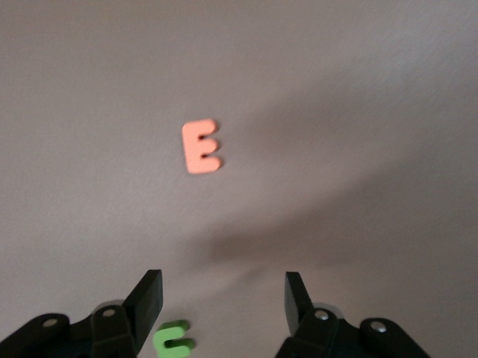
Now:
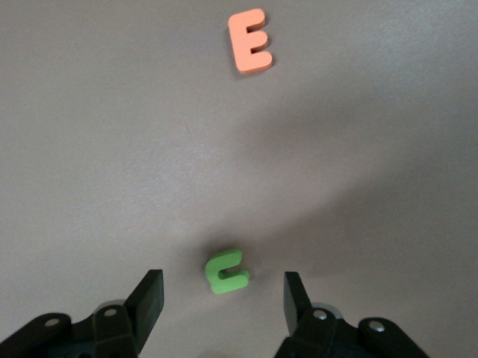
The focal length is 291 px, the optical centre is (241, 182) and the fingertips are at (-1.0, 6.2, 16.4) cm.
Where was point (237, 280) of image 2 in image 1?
[180, 351]
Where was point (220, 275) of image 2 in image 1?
[166, 345]
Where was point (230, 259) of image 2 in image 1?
[175, 332]
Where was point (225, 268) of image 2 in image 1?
[170, 338]
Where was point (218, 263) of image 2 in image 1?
[164, 334]
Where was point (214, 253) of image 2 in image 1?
[163, 323]
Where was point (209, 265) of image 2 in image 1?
[156, 335]
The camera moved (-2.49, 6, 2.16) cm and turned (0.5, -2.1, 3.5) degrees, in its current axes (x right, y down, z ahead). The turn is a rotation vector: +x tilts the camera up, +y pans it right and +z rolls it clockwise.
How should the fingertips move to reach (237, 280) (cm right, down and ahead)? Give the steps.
In image 1: (180, 351)
Lens distortion: small
Corrected for the turn = (180, 351) rotated by (-0.5, 2.1, -3.5) degrees = (201, 356)
Shift in y = 356 - 280 = 76 px
Pixels from centre = 356 - 182 = 174 px
Depth = (focal length · move down - pixels from centre · move ahead) / shift = (291 · 6 - 174 · 2.16) / 76 = (1746 - 375.84) / 76 = 1370.16 / 76 = 18.0 cm
Right of the camera = (x - centre x) · depth / focal length = (237 - 241) · 18.0 / 291 = -0.2 cm
Down from the camera = (y - centre y) · depth / focal length = (280 - 182) · 18.0 / 291 = 6.1 cm
Offset = (right, down, depth) - fingertips = (-0.2, 6.1, 18.0) - (-1.0, 6.2, 16.4) = (0.8, -0.1, 1.6) cm
Would the fingertips close on that exact spot? no
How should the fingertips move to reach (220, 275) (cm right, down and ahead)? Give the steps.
In image 1: (166, 345)
Lens distortion: small
Corrected for the turn = (166, 345) rotated by (-0.5, 2.1, -3.5) degrees = (187, 351)
Shift in y = 351 - 275 = 76 px
Pixels from centre = 351 - 182 = 169 px
Depth = (focal length · move down - pixels from centre · move ahead) / shift = (291 · 6 - 169 · 2.16) / 76 = (1746 - 365.04) / 76 = 1380.96 / 76 = 18.2 cm
Right of the camera = (x - centre x) · depth / focal length = (220 - 241) · 18.2 / 291 = -1.3 cm
Down from the camera = (y - centre y) · depth / focal length = (275 - 182) · 18.2 / 291 = 5.8 cm
Offset = (right, down, depth) - fingertips = (-1.3, 5.8, 18.2) - (-1.0, 6.2, 16.4) = (-0.3, -0.4, 1.8) cm
Would the fingertips close on that exact spot? no
